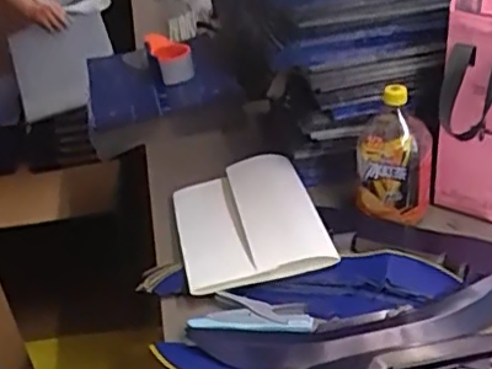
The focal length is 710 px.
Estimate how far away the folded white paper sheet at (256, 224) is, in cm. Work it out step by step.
Endpoints: (178, 238), (316, 207)
Physical size ≈ 20.5 cm
Apparent size = √((316 - 178)² + (238 - 207)²) = 141 px
Depth = focal length · physical size / apparent size = 710 · 20.5 / 141 = 103.2 cm
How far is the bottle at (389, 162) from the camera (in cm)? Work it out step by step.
Endpoints: (395, 83), (395, 222)
Physical size ≈ 19.5 cm
Apparent size = 222 - 83 = 139 px
Depth = focal length · physical size / apparent size = 710 · 19.5 / 139 = 99.6 cm
